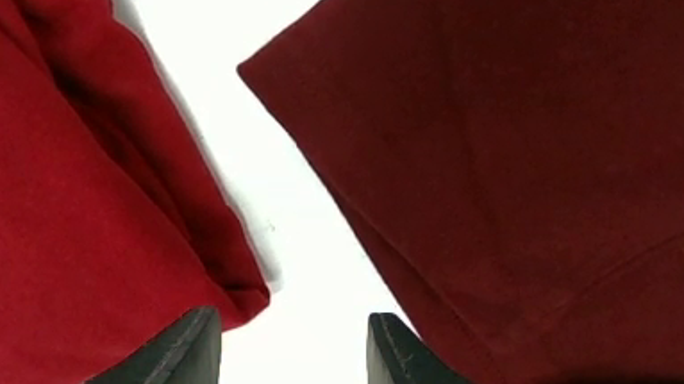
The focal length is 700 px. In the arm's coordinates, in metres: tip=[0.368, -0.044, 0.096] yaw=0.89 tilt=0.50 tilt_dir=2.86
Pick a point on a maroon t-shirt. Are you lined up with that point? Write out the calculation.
Maroon t-shirt: at (593, 109)
Going straight down, the gripper lands at: (347, 210)
Gap right in the picture ≈ 0.067 m
Gap up in the picture ≈ 0.034 m
Picture right, in the arm's axes = (cos(yaw), sin(yaw)) = (cos(0.89), sin(0.89)) = (0.629, 0.777)
Picture up, in the arm's axes = (-sin(yaw), cos(yaw)) = (-0.777, 0.629)
Move = gap right * picture right + gap up * picture up = 0.067 * (0.629, 0.777) + 0.034 * (-0.777, 0.629) = (0.016, 0.073) m
Target = tip + move = (0.368, -0.044) + (0.016, 0.073) = (0.384, 0.029) m
Length of the move = sqrt(0.016^2 + 0.073^2) = 0.075 m
Lined up (within 0.02 m)? 0.075 >= 0.02, so no
